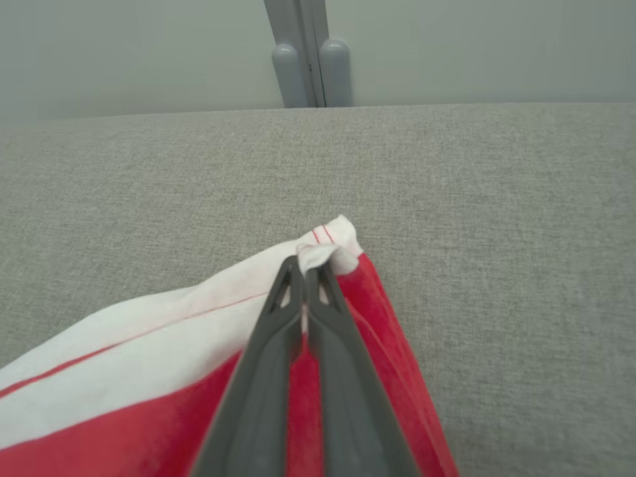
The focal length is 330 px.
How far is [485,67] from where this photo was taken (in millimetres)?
429

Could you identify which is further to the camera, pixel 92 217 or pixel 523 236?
pixel 92 217

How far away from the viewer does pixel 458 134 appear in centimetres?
18.3

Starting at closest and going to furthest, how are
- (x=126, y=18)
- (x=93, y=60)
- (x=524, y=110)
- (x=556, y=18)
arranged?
(x=524, y=110)
(x=556, y=18)
(x=126, y=18)
(x=93, y=60)

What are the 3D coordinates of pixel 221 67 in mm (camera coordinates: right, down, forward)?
(-147, -261, 485)

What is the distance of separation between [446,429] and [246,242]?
111 mm

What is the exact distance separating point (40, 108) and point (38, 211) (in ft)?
2.123

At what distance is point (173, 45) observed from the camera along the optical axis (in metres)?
0.460

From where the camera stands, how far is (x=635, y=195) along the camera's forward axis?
15.3 cm

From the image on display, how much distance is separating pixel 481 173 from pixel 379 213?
56mm

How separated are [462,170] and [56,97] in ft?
2.489

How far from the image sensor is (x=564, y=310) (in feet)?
0.430

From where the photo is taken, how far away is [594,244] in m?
0.143

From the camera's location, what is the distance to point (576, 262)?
0.140m

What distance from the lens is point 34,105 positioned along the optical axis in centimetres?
61.4

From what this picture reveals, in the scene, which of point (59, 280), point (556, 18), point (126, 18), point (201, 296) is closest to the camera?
point (201, 296)

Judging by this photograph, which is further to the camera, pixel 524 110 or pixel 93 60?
pixel 93 60

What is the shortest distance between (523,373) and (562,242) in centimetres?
6.0

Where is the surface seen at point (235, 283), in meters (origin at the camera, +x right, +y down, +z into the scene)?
(-0.035, 0.019, 0.135)

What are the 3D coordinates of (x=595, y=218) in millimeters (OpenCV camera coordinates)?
(121, -9, 149)

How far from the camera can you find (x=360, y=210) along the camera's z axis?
163 millimetres

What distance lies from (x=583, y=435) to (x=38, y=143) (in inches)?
13.77
